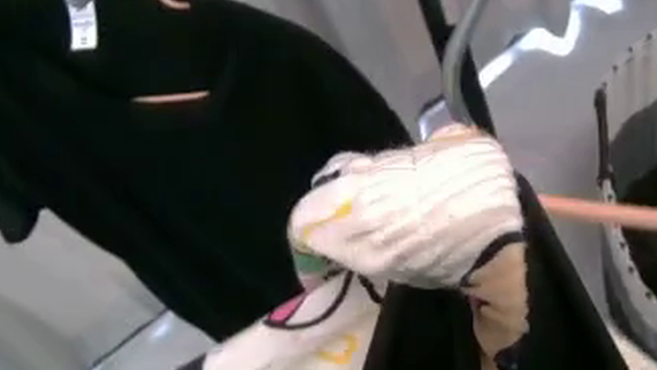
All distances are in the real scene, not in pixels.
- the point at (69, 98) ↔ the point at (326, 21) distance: 0.9 m.
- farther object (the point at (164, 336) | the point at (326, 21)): The point at (164, 336).
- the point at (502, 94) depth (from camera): 1.6 m.
